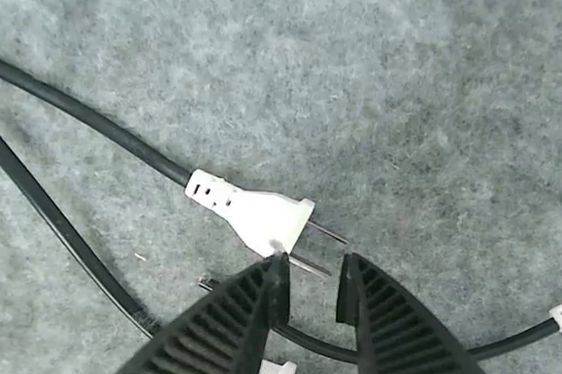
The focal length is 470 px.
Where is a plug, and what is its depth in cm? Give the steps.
Position in the image: (268, 221)
Edges: (254, 251), (273, 193)
Size in pixels = √((273 − 254)² + (251 − 193)²) = 61 px
True size ≈ 1.9 cm
Depth = focal length × true size ÷ size in pixels = 470 × 1.9 ÷ 61 = 14.6 cm
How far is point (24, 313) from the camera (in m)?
0.159
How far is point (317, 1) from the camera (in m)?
0.151
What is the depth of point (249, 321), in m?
0.100
